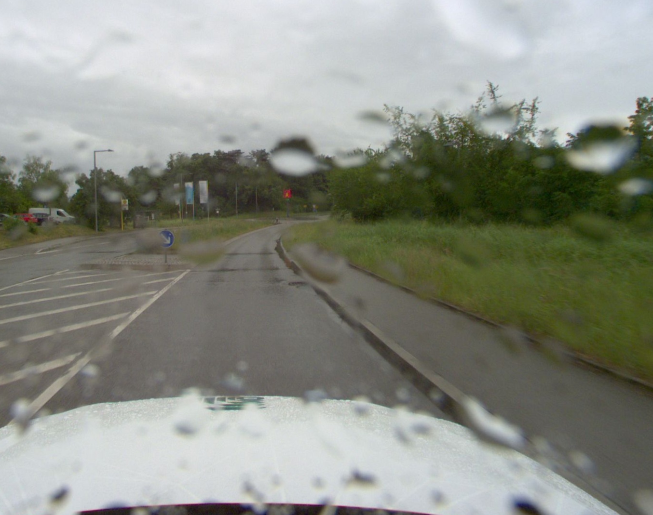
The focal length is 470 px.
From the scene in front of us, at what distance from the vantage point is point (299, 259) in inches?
652

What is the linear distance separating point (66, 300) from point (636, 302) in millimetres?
8298

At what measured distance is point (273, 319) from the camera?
287 inches

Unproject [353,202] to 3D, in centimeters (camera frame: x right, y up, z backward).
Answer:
(198, 498, -4338)

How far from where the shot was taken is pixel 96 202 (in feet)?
143

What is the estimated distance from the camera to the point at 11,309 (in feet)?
23.0

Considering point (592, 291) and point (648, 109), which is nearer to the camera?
point (592, 291)

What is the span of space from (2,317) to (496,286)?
284 inches

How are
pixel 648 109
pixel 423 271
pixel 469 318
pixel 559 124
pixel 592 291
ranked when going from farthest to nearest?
pixel 648 109 > pixel 559 124 > pixel 423 271 > pixel 469 318 > pixel 592 291

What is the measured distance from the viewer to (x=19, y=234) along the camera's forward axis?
1006 inches

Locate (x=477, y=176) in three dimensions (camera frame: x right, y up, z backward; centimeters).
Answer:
(785, 453, -2798)

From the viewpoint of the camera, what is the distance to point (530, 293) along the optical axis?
6.90 metres

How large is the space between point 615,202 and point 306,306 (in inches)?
840

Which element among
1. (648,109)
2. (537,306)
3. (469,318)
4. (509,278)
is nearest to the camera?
(537,306)

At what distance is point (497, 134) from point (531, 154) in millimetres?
1776

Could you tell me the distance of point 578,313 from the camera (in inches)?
217

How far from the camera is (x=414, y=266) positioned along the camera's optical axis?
33.8ft

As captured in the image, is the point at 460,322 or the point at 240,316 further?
the point at 240,316

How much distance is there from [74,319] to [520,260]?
8.50m

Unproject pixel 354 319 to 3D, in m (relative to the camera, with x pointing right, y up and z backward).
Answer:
(0.32, -0.87, -7.14)

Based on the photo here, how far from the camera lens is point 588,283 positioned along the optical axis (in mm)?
6463

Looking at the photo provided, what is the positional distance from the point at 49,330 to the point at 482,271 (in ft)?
23.7

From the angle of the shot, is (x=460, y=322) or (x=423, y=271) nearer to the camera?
(x=460, y=322)
